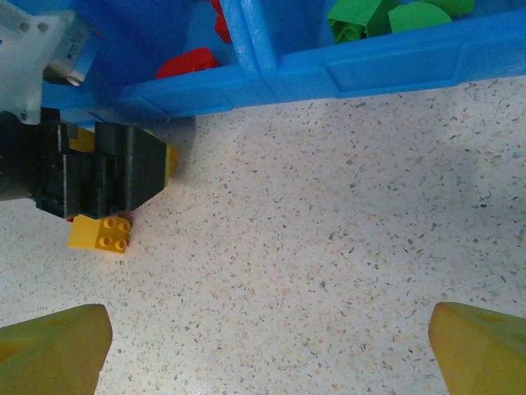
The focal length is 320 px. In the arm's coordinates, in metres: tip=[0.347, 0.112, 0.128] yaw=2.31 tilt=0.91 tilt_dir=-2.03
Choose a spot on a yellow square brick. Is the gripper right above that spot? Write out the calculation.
Yellow square brick: at (100, 234)
Spot straight below the gripper: (352, 322)
Error right in the picture ≈ -0.198 m
Error up in the picture ≈ 0.071 m
Picture right, in the arm's axes = (cos(yaw), sin(yaw)) = (cos(2.31), sin(2.31)) = (-0.674, 0.739)
Picture up, in the arm's axes = (-sin(yaw), cos(yaw)) = (-0.739, -0.674)
Move = error right × picture right + error up × picture up = -0.198 × (-0.674, 0.739) + 0.071 × (-0.739, -0.674) = (0.081, -0.194) m
Goal = tip + move = (0.347, 0.112) + (0.081, -0.194) = (0.428, -0.082) m
Length of the move = √(0.081² + (-0.194)²) = 0.210 m
Lined up (within 0.02 m)? 0.210 ≥ 0.02, so no
